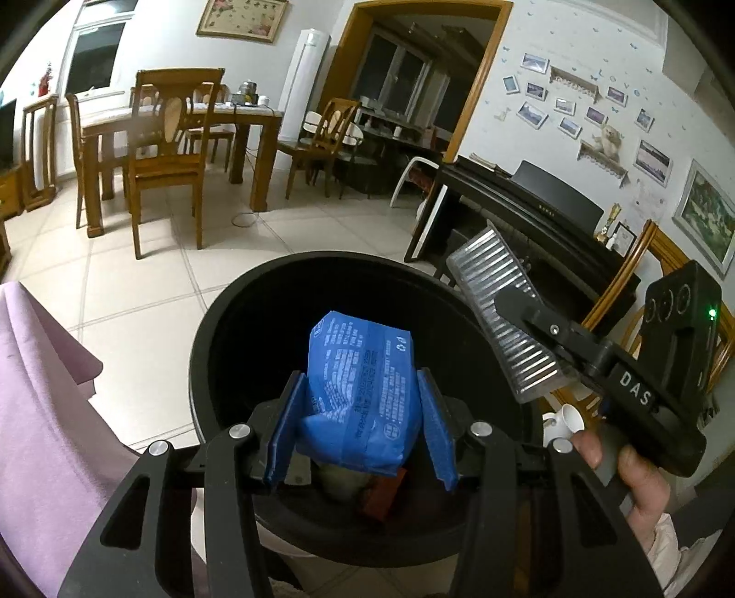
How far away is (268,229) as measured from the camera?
180.6 cm

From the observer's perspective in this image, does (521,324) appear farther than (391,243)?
No

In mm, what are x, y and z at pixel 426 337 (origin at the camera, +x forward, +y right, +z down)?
(315, 73, 33)

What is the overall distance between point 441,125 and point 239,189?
12.307ft

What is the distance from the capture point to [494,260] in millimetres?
175

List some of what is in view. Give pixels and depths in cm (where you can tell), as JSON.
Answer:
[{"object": "blue plastic packet", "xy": [361, 391], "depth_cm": 10.6}, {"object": "black piano", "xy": [528, 207], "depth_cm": 125.0}, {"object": "round black trash bin", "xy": [220, 322], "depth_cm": 17.4}, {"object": "purple tablecloth", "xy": [41, 391]}]

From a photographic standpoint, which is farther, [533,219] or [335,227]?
[335,227]

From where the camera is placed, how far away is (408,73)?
10.969ft

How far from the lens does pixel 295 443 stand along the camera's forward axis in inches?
3.89

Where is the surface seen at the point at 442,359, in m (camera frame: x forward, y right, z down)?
(0.302, 0.089, 0.057)

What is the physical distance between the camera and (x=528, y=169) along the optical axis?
1280 millimetres

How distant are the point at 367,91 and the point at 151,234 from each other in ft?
11.79

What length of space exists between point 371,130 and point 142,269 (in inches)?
109.05

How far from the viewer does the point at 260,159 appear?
5.598 ft

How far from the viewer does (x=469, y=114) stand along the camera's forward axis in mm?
1683

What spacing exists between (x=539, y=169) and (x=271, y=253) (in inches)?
65.20

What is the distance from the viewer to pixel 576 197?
1093 millimetres

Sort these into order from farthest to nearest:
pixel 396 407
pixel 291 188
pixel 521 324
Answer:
pixel 291 188 > pixel 521 324 > pixel 396 407
